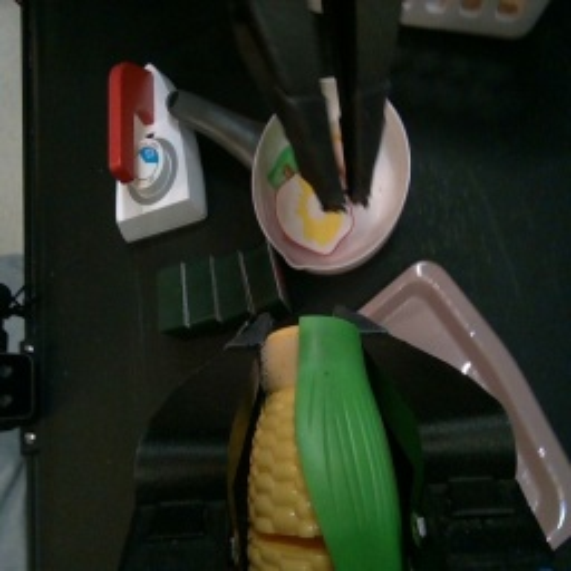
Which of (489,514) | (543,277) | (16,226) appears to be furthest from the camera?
(16,226)

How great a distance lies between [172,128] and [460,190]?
9.71 inches

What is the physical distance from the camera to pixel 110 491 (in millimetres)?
279

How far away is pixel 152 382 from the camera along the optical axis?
0.29 metres

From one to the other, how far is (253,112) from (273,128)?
2.23 inches

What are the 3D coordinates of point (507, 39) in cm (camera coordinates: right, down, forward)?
(18.5, -15.4, 28.8)

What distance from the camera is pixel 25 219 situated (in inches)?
14.67

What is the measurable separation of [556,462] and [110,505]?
12.43 inches

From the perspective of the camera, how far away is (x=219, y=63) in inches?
14.12

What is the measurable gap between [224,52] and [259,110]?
75 mm

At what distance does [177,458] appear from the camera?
71 millimetres

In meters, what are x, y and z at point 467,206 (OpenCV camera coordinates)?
(0.138, -0.046, 0.265)

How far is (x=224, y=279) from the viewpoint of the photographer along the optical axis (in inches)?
9.96

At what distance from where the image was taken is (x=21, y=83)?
1.430 ft

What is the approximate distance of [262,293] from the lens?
9.58 inches

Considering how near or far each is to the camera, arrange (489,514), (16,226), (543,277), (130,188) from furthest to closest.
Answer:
(16,226)
(130,188)
(543,277)
(489,514)

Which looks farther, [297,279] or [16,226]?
[16,226]

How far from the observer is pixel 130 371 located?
0.986 ft

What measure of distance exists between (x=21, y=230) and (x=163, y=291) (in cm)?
22.8

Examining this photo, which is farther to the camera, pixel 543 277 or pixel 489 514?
pixel 543 277

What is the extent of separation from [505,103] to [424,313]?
0.482 ft

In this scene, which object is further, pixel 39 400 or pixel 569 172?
pixel 39 400

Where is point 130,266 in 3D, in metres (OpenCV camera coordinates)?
(-0.145, -0.014, 0.327)
